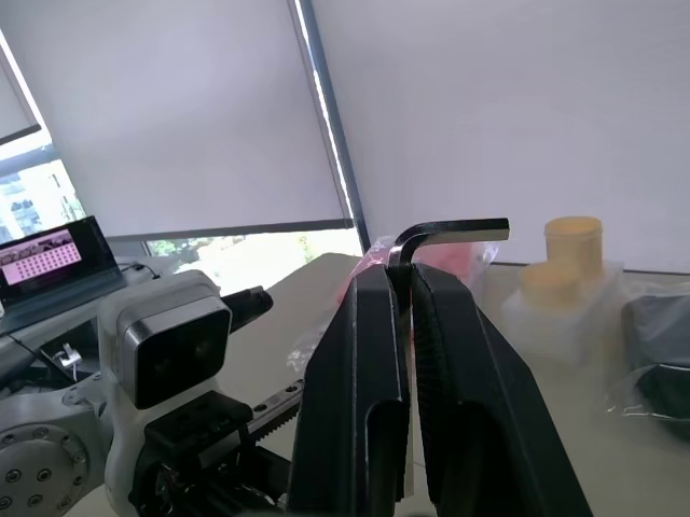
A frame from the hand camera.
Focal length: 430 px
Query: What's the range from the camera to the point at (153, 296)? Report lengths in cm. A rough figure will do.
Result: It's roughly 17cm from the lens.
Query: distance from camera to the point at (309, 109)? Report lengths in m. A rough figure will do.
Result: Around 0.99m.
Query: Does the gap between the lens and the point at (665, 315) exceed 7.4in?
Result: yep
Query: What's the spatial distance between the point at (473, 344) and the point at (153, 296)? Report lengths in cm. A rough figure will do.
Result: About 14cm, straight-line.
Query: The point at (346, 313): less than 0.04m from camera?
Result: nope
